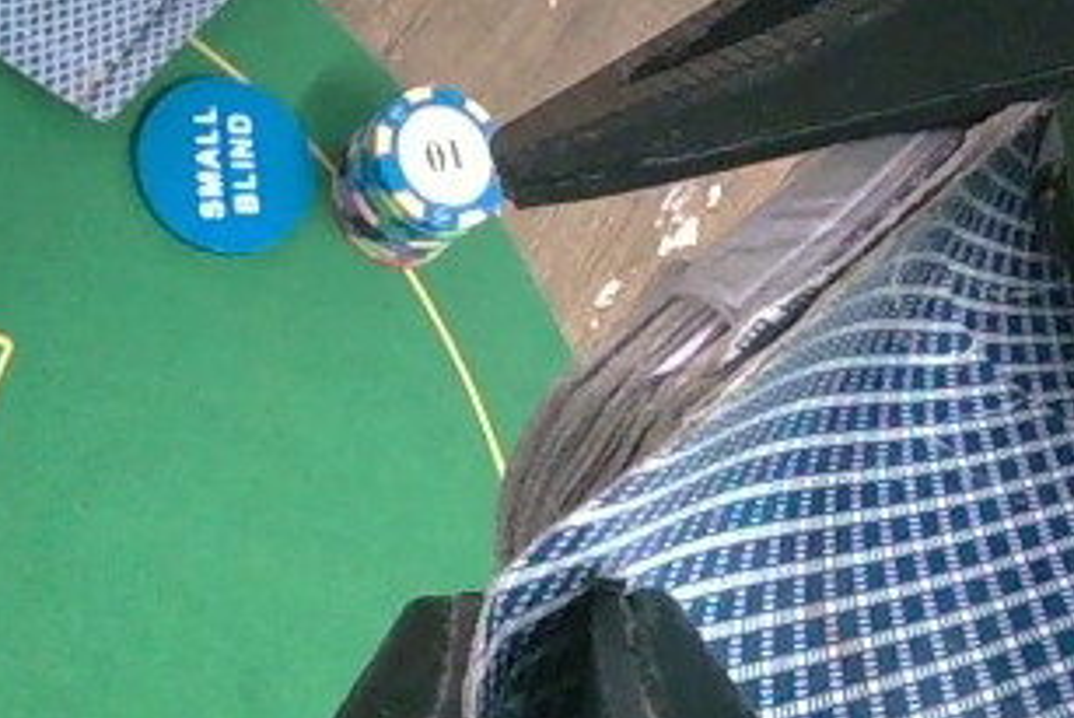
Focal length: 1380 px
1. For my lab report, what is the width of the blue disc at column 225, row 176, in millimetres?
47 mm
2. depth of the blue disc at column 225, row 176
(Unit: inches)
14.3 in
